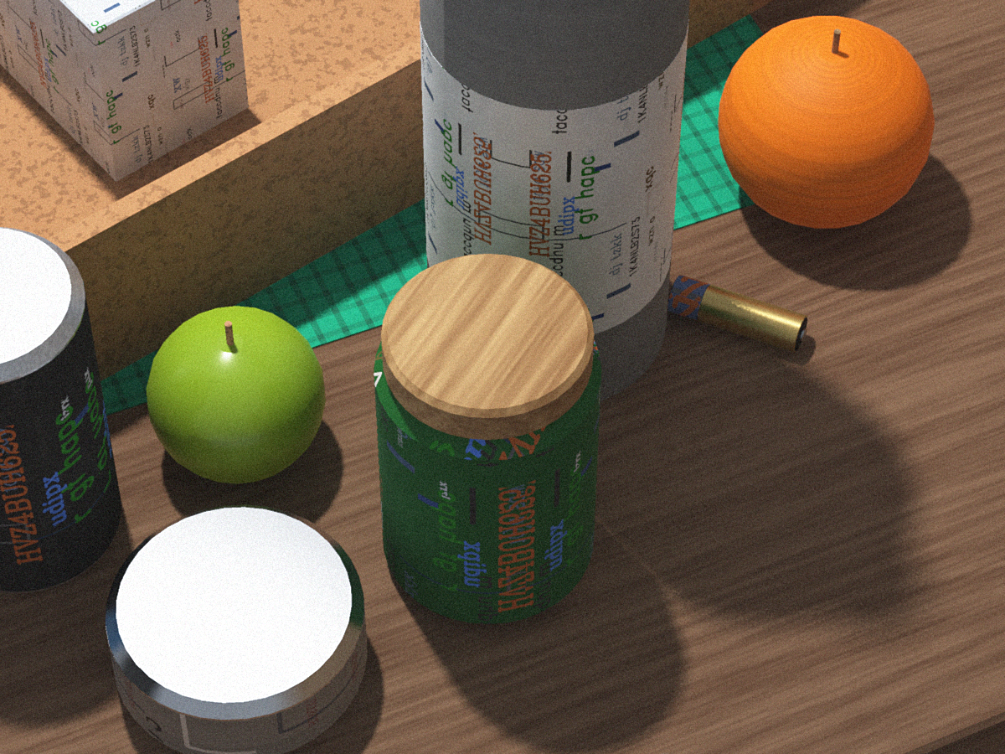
**Farther one, the battery at pixel (737, 313) or the jar at pixel (487, 437)?
1: the jar 2: the battery**
2

**What's the distance from my viewpoint to the surface at (879, 126)?
1: 733 millimetres 2: 519 millimetres 3: 1035 millimetres 4: 368 millimetres**
3

**Say the depth of the surface at (59, 394).
1: 911 millimetres 2: 416 millimetres**
1

**Tell me the distance between the can at pixel (237, 632) and the surface at (105, 83).
1: 1493 millimetres 2: 808 millimetres 3: 437 millimetres 4: 236 millimetres**
4

**Distance of the battery at pixel (737, 313) relative to the jar at pixel (487, 437)?
1: 45 millimetres 2: 91 millimetres 3: 183 millimetres**
3

